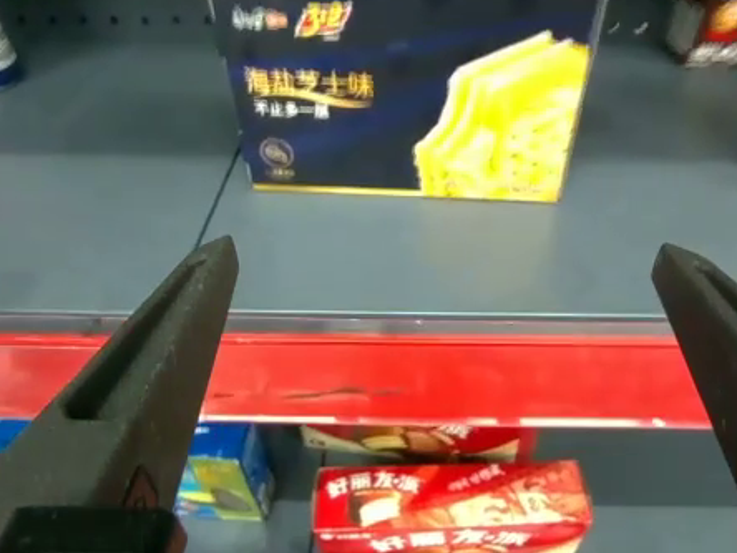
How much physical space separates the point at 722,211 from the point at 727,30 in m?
0.201

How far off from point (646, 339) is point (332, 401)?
0.448 ft

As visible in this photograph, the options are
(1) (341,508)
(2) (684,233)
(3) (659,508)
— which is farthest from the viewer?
(3) (659,508)

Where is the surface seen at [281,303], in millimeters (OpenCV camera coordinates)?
(-38, 12, 244)

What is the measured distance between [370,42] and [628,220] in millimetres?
158

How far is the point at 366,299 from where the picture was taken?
243 mm

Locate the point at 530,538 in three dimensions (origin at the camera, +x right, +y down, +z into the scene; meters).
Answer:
(0.150, 0.242, 0.493)

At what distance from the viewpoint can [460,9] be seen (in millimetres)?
227

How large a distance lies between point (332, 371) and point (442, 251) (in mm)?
78

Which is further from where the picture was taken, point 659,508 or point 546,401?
point 659,508

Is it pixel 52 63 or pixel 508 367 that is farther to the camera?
pixel 52 63

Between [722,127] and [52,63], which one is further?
[52,63]

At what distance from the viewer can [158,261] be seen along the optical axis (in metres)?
0.268

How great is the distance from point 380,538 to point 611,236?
353 mm

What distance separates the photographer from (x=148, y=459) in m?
0.084

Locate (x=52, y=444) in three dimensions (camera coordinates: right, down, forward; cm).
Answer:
(-4.1, 2.2, 7.5)

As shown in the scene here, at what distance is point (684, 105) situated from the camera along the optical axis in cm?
36.1

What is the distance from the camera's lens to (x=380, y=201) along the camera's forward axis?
11.58 inches

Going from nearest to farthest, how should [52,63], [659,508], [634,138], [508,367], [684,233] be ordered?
[508,367] → [684,233] → [634,138] → [52,63] → [659,508]

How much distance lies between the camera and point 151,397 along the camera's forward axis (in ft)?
0.279

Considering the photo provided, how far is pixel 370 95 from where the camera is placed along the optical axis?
0.846ft

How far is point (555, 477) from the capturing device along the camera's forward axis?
1.639ft

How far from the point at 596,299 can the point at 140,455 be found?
0.207 metres
